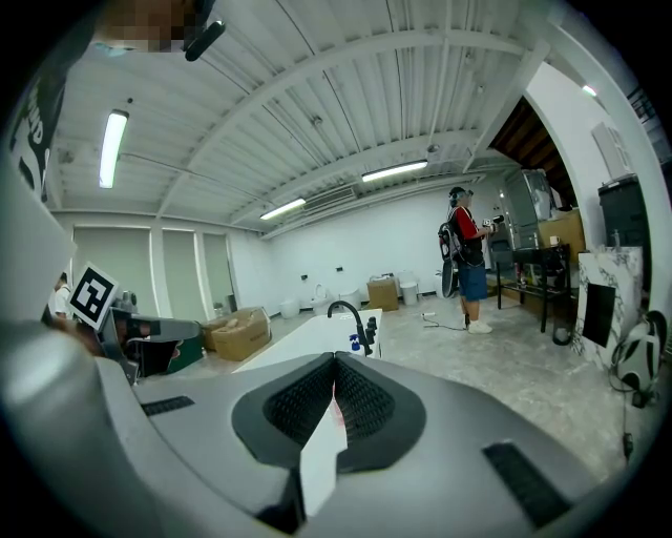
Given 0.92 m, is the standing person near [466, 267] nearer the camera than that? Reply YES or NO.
NO

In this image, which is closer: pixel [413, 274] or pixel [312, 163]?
Pixel [312, 163]

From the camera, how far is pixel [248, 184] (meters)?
Approximately 2.63 m

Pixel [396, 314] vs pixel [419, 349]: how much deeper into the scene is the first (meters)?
Approximately 1.33 m

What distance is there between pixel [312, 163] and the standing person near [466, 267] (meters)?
Approximately 2.86 m

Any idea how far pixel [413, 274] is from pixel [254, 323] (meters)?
Approximately 3.48 m

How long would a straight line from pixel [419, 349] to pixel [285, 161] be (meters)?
Approximately 3.37 m

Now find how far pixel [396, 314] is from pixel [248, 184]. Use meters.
Approximately 3.84 m

